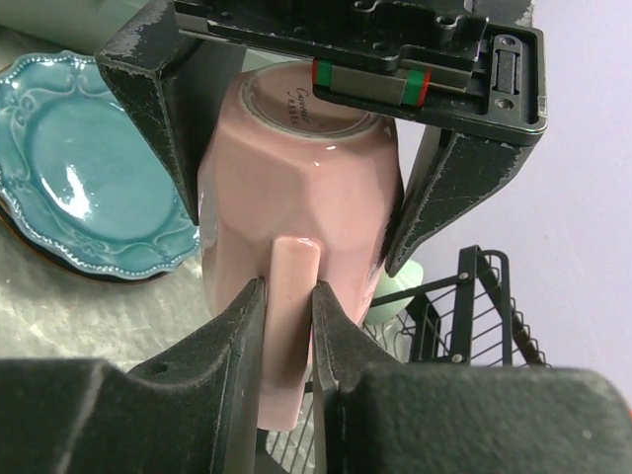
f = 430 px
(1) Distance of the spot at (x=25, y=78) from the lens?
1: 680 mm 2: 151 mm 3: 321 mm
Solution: 3
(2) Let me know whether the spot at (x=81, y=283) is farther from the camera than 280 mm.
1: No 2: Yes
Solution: 2
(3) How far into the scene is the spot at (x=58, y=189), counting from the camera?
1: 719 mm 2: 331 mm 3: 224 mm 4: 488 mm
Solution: 2
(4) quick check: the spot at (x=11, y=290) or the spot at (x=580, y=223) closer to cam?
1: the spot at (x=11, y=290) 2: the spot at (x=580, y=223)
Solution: 1
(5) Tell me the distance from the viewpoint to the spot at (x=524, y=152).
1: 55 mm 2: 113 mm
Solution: 2
